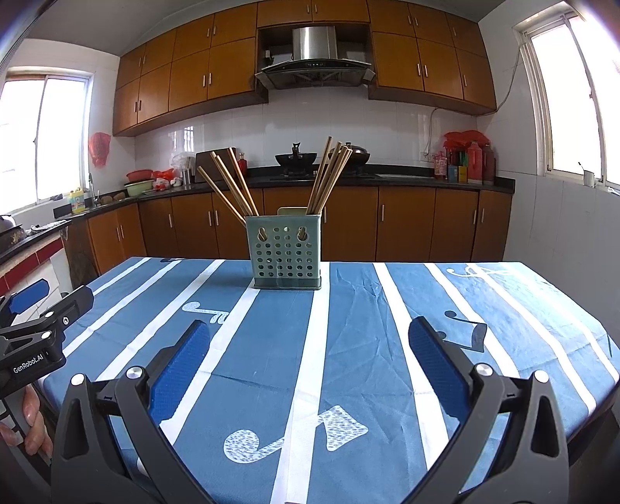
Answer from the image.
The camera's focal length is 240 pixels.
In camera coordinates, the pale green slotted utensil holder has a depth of 16.3 inches.
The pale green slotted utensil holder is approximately 5.1 inches in width.
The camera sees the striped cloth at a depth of 8.7 inches.
